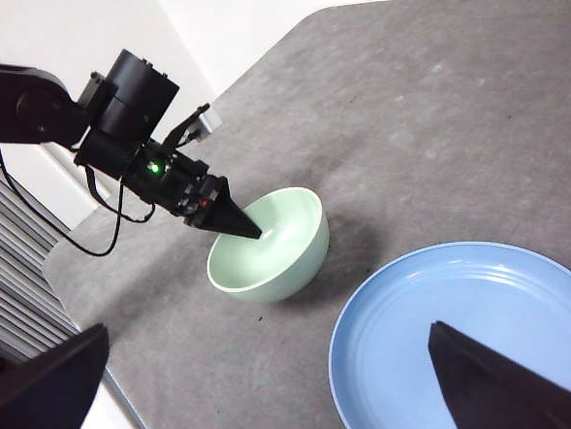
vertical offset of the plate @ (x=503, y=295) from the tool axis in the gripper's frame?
It's 10 cm down.
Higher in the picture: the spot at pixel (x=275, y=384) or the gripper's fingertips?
In the picture, the gripper's fingertips appear higher than the spot at pixel (x=275, y=384).
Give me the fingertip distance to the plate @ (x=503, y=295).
I estimate 29 cm.
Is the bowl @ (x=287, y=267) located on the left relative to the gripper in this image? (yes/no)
no
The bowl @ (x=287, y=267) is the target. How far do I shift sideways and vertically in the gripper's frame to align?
You'd move 2 cm right and 10 cm down.
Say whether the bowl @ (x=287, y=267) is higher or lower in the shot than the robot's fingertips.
The bowl @ (x=287, y=267) is higher in the shot.
